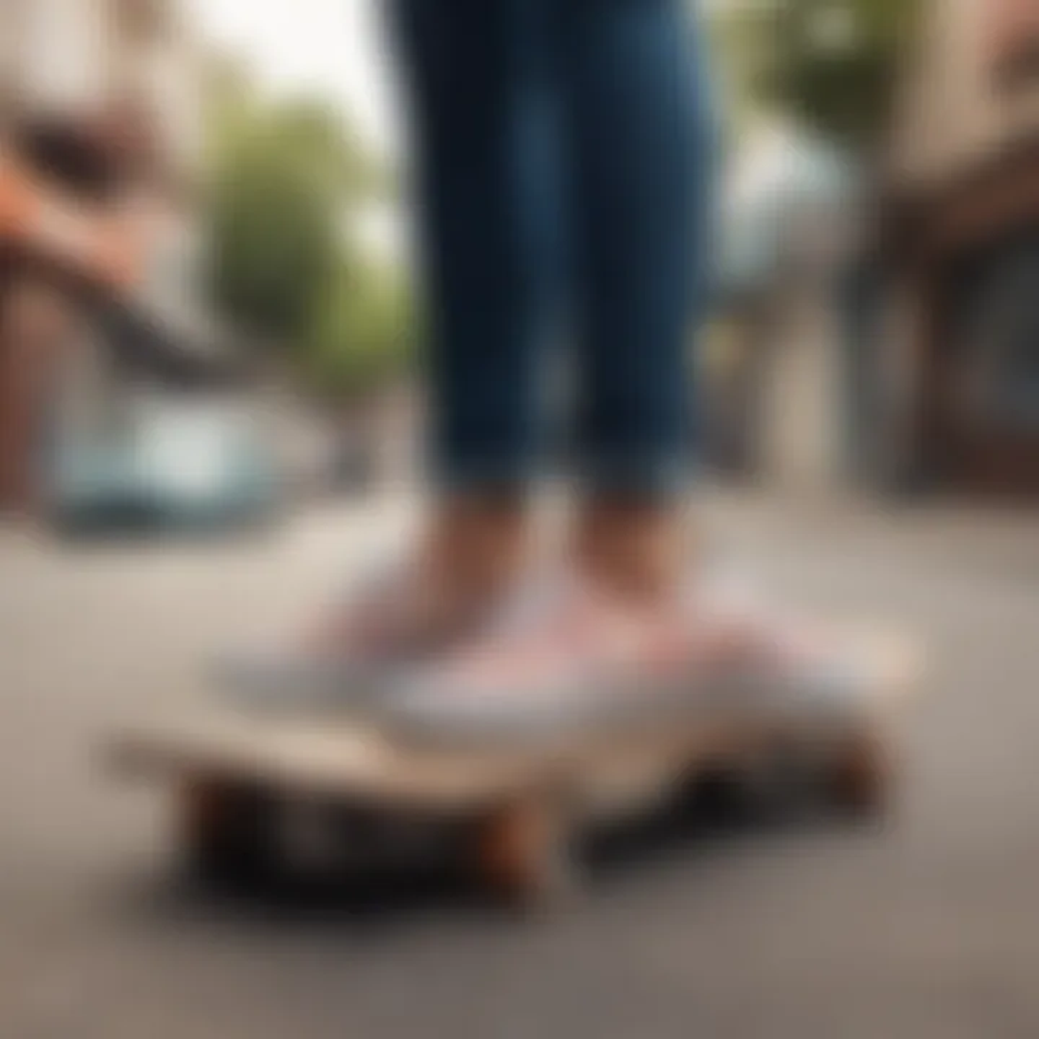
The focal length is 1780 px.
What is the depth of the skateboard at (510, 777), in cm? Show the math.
Edges: (182, 839), (910, 675)
Physical size: about 25.3 cm
Apparent size = sqrt((910 - 182)^2 + (839 - 675)^2) = 746 px
Depth = focal length * physical size / apparent size = 1780 * 25.3 / 746 = 60.4 cm
